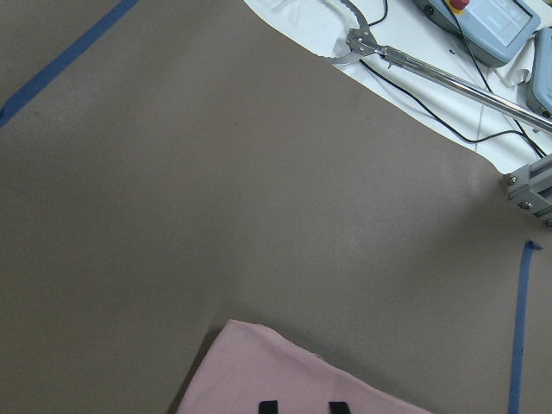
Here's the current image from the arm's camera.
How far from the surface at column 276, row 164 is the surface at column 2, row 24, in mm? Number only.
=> 208
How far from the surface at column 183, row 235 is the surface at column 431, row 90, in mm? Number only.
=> 471
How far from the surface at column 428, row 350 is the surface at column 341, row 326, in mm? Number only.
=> 70
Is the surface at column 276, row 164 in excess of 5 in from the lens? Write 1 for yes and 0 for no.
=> 1
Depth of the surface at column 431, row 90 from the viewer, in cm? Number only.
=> 58.1
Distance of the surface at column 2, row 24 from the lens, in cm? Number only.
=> 26.7
